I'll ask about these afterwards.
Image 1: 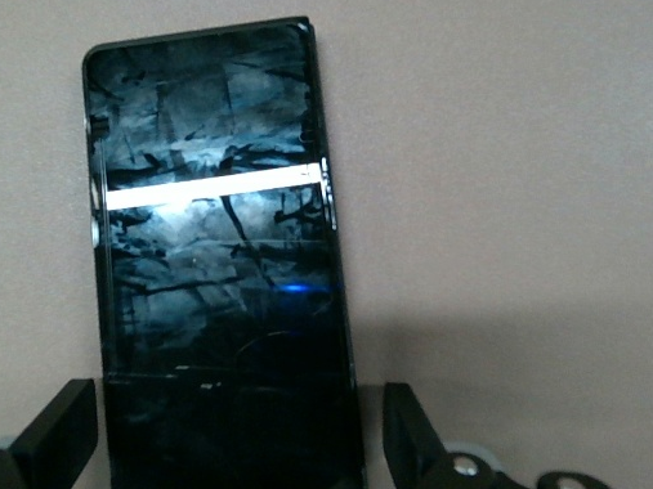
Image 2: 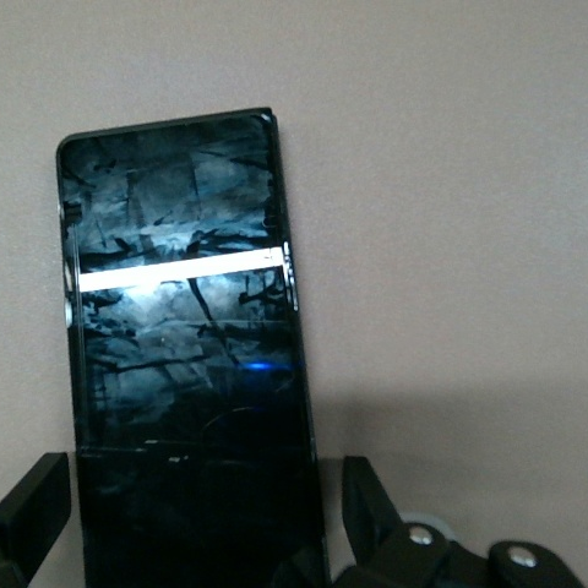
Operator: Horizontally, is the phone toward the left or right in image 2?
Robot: left
